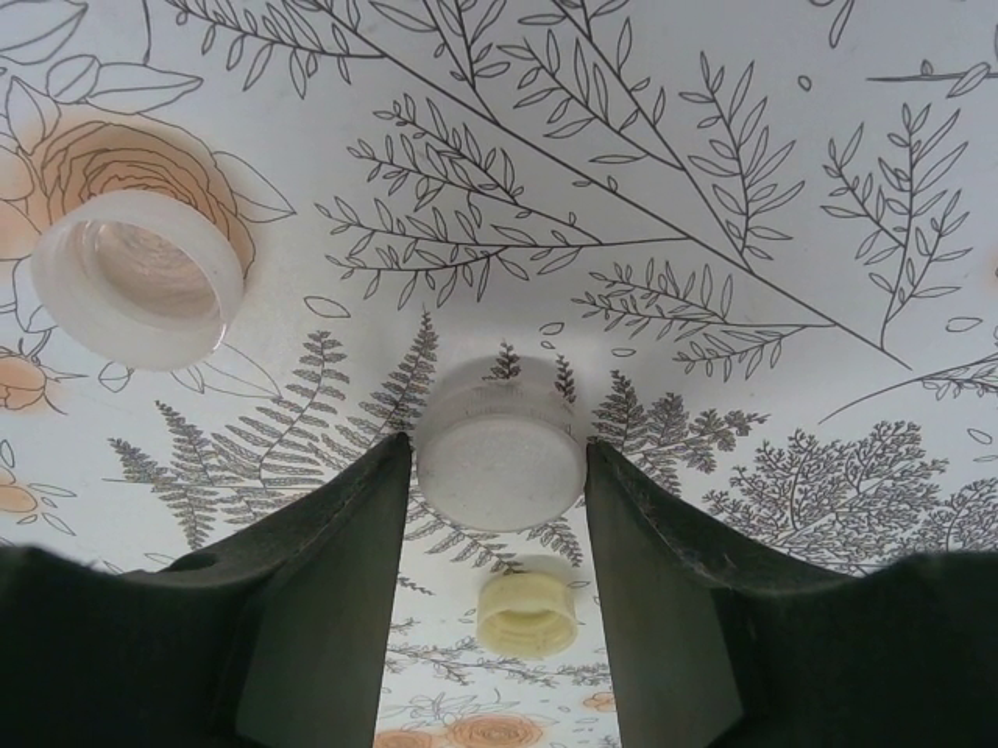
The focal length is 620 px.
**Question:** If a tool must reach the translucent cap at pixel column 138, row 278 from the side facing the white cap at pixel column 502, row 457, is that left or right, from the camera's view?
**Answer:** right

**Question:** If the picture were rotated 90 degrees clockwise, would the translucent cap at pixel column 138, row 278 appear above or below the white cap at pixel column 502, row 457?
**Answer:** above

